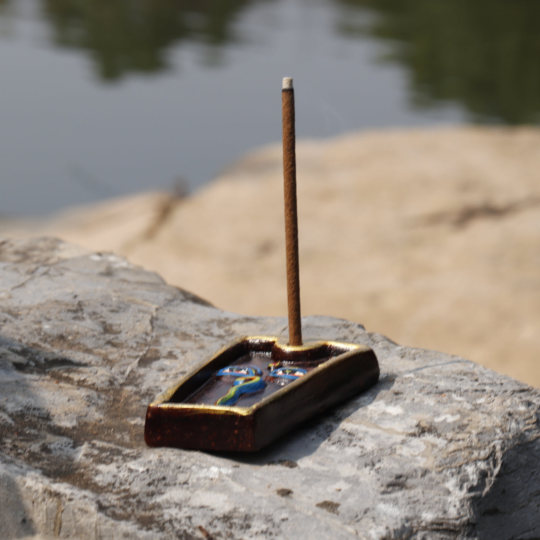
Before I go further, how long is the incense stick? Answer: 10.0 centimeters.
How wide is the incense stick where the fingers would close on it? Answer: 0.4 centimeters.
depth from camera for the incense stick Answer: 41.5 centimeters.
